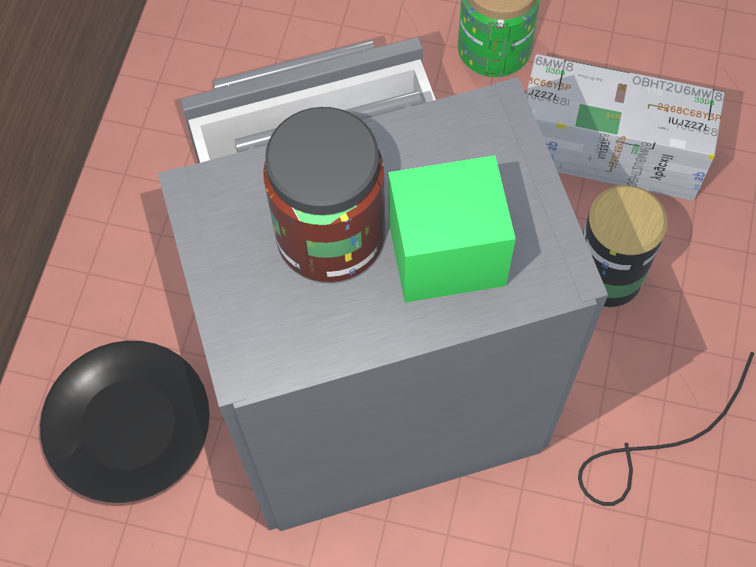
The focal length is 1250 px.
What is the distance between the block seen at (450, 228) and the can seen at (624, 238), measured point to point? No need to be exact.
Just about 35 cm.

Checking: how far is the plate seen at (125, 421) from the surface at (655, 213)? No need to be exact.
I'd say 50 cm.

Find the depth of the can seen at (624, 238). No need to be exact.
Roughly 105 cm from the viewpoint.

If you measured straight from the surface at (322, 378) to the surface at (163, 520) with a ruler, what would you get? No need to be exact.
It's about 37 cm.

